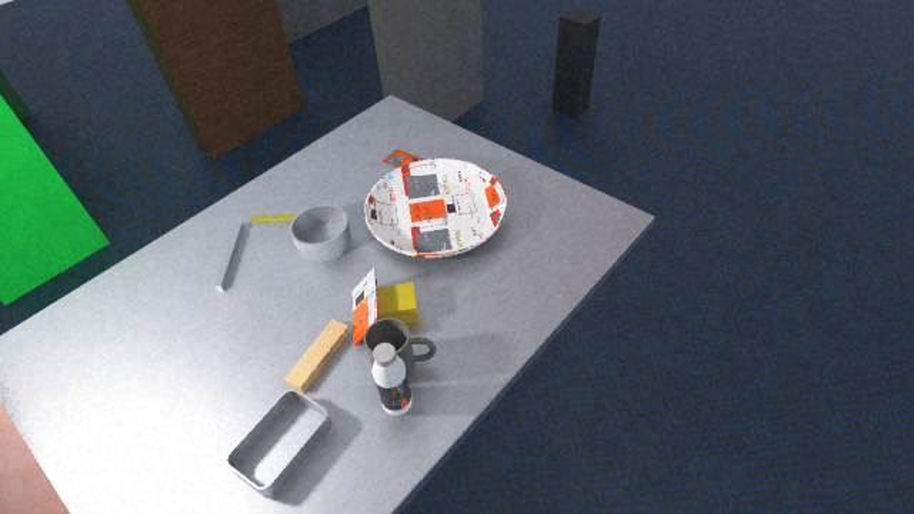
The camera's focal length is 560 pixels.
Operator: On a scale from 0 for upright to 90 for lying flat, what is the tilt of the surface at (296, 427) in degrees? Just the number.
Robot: 90
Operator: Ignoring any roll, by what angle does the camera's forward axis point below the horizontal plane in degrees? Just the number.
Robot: 48
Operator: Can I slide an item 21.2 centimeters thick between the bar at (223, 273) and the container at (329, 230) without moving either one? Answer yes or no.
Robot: No.
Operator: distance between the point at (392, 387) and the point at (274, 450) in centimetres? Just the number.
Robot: 20.0
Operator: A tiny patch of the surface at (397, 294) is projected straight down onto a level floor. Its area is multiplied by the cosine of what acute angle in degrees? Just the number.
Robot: 0
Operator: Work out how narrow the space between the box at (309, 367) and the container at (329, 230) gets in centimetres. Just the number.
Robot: 14.9
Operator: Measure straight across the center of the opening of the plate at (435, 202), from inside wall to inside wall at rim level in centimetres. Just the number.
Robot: 27.3
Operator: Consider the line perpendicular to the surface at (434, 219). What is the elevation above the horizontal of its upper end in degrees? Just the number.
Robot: 90
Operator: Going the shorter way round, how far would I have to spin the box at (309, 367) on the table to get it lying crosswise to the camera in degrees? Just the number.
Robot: 63
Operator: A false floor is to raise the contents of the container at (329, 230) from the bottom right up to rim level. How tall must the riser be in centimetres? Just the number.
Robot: 4.4
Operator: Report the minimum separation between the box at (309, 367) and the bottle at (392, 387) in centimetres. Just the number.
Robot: 11.6
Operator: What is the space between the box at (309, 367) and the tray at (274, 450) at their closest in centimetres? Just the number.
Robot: 1.2
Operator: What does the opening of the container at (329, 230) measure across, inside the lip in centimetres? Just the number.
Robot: 10.0
